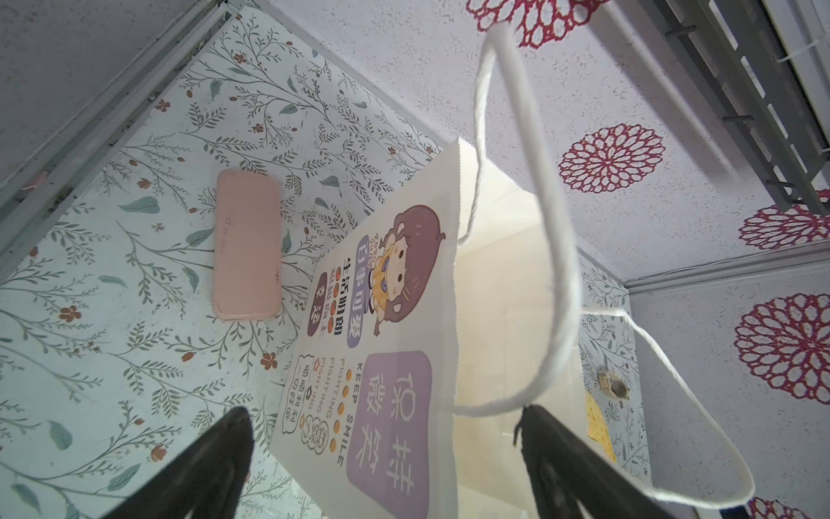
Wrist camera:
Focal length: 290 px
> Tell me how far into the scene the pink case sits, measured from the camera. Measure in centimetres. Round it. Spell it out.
thirty-three centimetres
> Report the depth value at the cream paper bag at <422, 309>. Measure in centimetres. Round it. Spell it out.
sixteen centimetres
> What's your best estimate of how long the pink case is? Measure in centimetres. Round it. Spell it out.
sixteen centimetres
